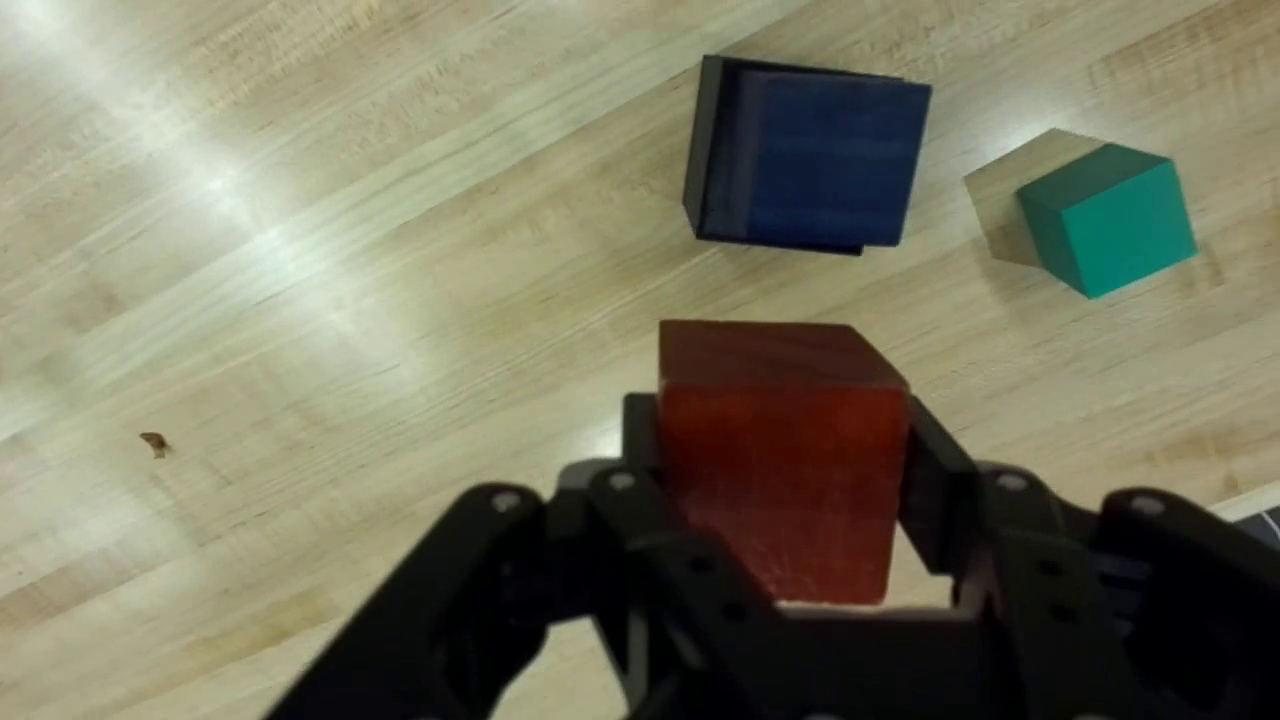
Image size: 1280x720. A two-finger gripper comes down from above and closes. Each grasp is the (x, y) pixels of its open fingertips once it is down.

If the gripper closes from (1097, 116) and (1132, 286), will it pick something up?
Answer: Yes

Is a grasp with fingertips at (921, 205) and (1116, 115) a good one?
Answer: No

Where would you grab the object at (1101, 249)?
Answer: [[996, 269], [1189, 169]]

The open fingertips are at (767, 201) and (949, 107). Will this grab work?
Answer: No

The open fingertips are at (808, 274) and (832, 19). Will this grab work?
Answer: Yes

